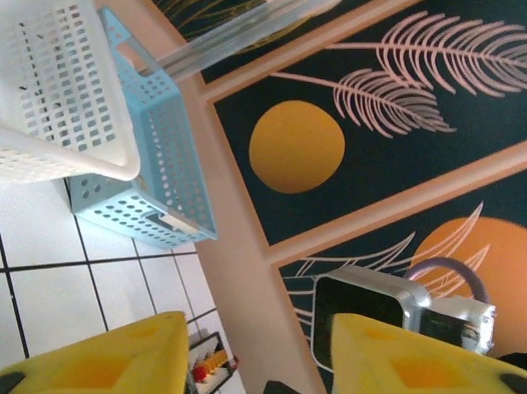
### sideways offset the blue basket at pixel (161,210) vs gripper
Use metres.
Estimate: 0.101 m left.

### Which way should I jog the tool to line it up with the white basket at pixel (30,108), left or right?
Going by the photo, left.

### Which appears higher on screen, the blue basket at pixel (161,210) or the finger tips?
The blue basket at pixel (161,210) is higher in the picture.

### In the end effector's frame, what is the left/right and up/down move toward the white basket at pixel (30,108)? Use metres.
It's 0.219 m left and 0.028 m down.

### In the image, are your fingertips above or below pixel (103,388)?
In the image, the fingertips are above pixel (103,388).

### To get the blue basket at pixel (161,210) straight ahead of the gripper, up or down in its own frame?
Move down.

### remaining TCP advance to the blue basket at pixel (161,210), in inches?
Close to 11.9 in.

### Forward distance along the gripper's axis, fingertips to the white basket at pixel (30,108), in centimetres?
Still 30.7 cm.

